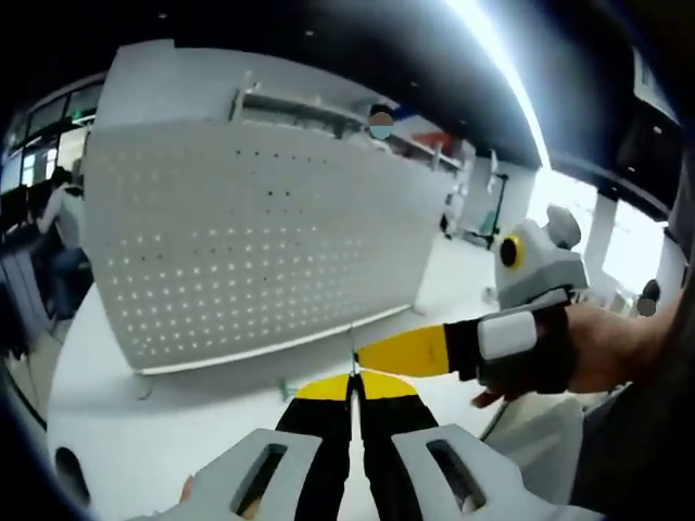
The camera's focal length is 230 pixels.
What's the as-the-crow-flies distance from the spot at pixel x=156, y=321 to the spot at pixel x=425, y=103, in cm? 404.5 centimeters
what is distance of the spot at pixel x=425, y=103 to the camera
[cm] 289.3 centimeters
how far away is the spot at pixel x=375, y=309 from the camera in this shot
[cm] 54.6 centimeters
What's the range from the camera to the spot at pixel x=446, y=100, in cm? 260.7 centimeters
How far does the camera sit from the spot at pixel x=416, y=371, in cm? 10.4 centimeters
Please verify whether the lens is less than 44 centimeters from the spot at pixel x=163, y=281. yep
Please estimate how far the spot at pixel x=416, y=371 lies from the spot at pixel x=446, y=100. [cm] 384.4 centimeters
